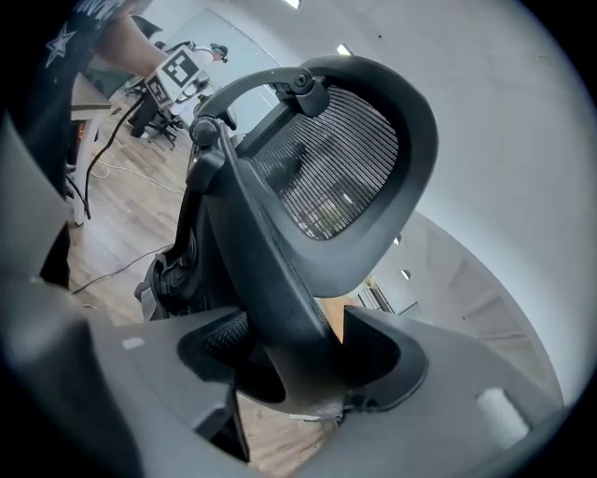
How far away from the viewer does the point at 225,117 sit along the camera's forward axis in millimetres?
229
